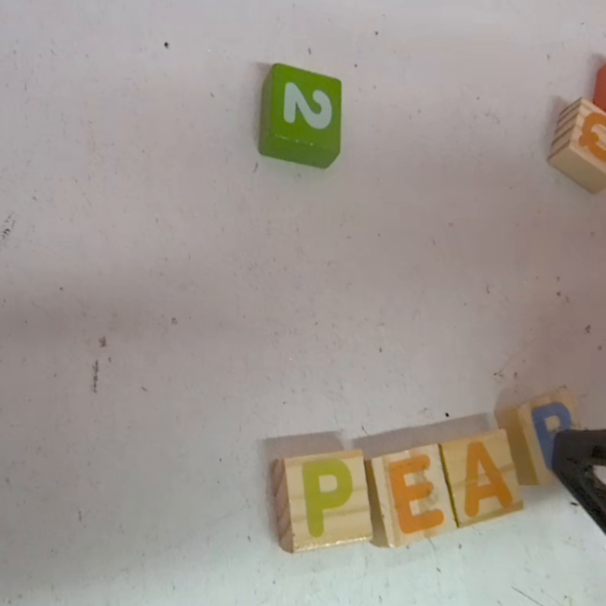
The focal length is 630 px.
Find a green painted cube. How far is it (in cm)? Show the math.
Location: (303, 97)
Edge pixels: (292, 161), (312, 73)
Apparent size = sqrt((312 - 292)^2 + (161 - 73)^2) = 90 px
Actual size: about 3.3 cm
Depth = focal length * actual size / apparent size = 630 * 3.3 / 90 = 23.1 cm
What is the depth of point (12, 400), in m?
0.201
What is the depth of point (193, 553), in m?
0.209
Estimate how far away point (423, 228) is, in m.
0.265
